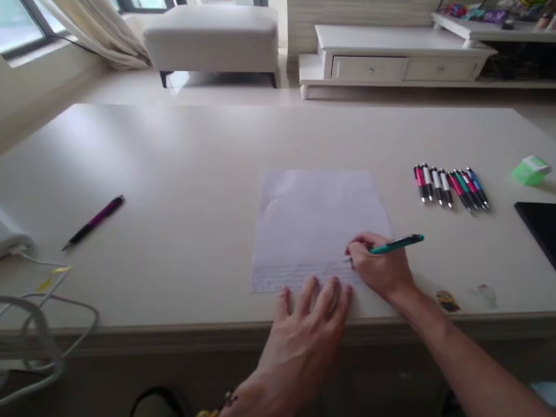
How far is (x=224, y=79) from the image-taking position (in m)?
1.757

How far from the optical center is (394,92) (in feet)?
5.968

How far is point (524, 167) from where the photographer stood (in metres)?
0.512

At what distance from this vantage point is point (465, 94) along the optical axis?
1.785 m

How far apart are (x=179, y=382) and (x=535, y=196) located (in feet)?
3.279

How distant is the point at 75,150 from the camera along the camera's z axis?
5.838 ft

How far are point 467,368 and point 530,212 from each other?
0.363 metres

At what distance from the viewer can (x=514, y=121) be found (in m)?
0.786

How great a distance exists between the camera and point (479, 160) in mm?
941

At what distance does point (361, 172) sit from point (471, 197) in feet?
0.670

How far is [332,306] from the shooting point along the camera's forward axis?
0.363m

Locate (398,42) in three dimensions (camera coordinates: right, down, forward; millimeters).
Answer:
(625, -1143, 1403)

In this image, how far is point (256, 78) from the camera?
68.16 inches

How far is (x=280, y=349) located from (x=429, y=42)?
6.169 ft

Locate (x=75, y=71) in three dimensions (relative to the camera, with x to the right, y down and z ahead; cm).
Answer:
(-111.8, -101.3, 173.9)

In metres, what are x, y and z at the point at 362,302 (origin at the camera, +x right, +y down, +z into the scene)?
(0.107, 0.154, 0.388)

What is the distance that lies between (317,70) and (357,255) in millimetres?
1603

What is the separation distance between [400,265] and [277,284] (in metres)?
0.161
